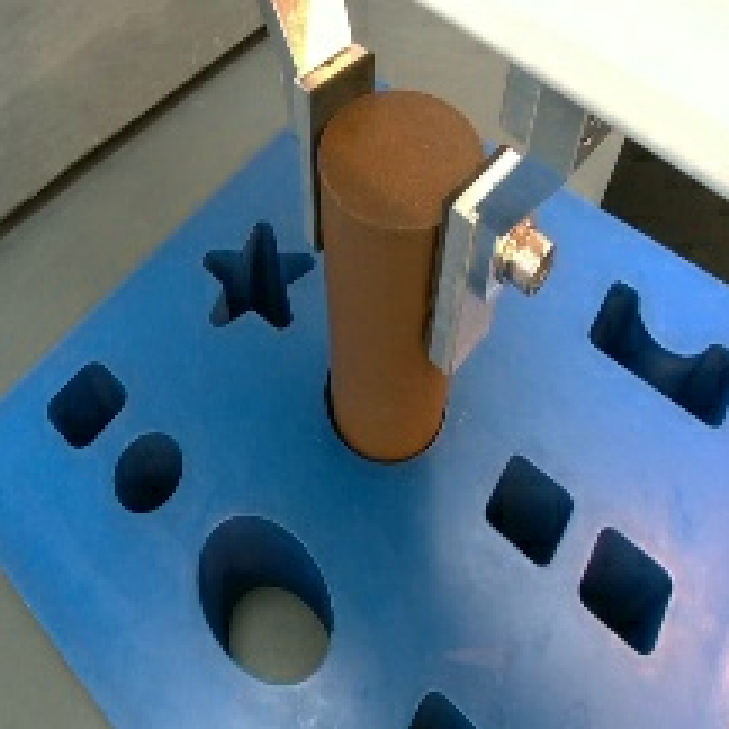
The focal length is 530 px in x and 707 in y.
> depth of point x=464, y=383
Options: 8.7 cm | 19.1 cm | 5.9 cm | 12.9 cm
19.1 cm
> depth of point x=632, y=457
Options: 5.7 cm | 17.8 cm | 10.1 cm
17.8 cm
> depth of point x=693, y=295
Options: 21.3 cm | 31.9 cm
21.3 cm
